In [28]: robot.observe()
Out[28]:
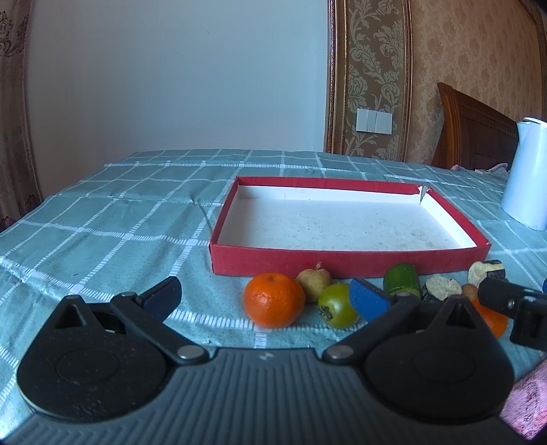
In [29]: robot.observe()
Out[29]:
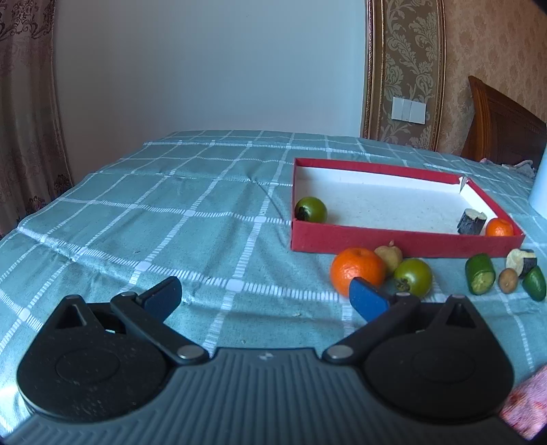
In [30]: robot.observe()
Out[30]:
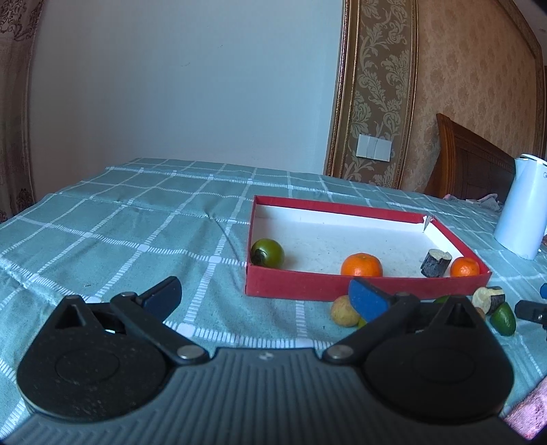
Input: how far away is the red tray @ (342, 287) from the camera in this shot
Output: It's about 0.212 m away.
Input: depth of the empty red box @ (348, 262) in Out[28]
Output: Roughly 0.210 m from the viewpoint.
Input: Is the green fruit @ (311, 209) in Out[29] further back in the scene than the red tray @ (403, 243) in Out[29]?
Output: Yes
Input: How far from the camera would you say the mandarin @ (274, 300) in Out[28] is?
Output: The camera is 0.162 m from the mandarin @ (274, 300) in Out[28].
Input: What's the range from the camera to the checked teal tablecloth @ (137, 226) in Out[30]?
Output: 0.315 m, roughly.
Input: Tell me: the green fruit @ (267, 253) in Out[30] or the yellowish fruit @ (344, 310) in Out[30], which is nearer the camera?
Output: The yellowish fruit, it seems.
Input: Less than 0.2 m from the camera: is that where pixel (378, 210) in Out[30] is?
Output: No
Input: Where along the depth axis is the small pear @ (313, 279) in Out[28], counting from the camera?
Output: Looks like 0.191 m.
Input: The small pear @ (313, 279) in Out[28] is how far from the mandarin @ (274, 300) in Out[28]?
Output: 0.043 m or so.
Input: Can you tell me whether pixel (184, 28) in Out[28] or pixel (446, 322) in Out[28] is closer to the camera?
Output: pixel (446, 322) in Out[28]
